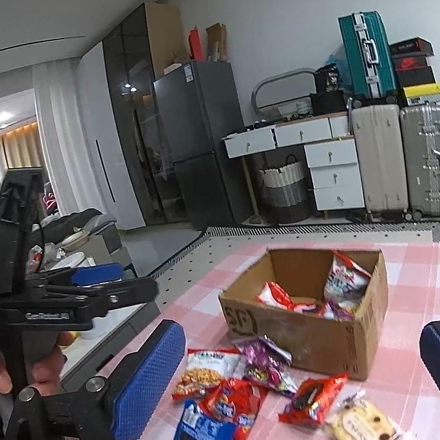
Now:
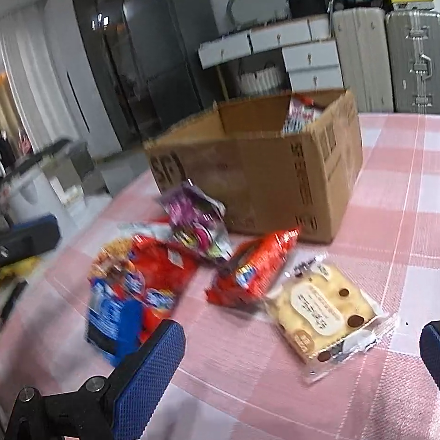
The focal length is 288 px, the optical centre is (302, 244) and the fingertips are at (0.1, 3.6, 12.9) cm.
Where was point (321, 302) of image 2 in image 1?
[362, 425]
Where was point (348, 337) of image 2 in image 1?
out of view
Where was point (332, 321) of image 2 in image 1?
[370, 437]
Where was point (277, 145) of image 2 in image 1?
[335, 325]
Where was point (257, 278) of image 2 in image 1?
[320, 411]
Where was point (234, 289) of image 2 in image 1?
[307, 419]
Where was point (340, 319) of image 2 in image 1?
[375, 436]
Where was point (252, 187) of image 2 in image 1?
[312, 343]
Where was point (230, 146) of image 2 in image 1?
[298, 318]
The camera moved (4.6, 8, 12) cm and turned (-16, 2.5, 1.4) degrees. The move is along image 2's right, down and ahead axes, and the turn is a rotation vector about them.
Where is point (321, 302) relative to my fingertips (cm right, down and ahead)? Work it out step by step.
Match in image 1: (362, 425)
Lens distortion: too large to triangulate
Estimated depth ≈ 20.9 cm
Right of the camera = (x − centre x) × depth / focal length = (321 − 302) × 20.9 / 288 = 1.4 cm
Down from the camera = (y − centre y) × depth / focal length = (302 − 244) × 20.9 / 288 = 4.2 cm
Offset = (right, down, depth) − fingertips = (1.4, 4.2, 20.9) − (0.1, 3.6, 12.9) = (1.3, 0.6, 8.0) cm
Between the fingers? no
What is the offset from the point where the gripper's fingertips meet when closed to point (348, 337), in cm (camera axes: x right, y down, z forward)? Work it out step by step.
Match in image 1: out of view, so can't triangulate
Estimated depth ≈ 18.3 cm
Right of the camera ≈ 3.0 cm
Down from the camera ≈ 6.2 cm
Offset = (right, down, depth) − fingertips = (3.0, 6.2, 18.3) − (0.1, 3.6, 12.9) = (2.9, 2.6, 5.4) cm
Between the fingers? no
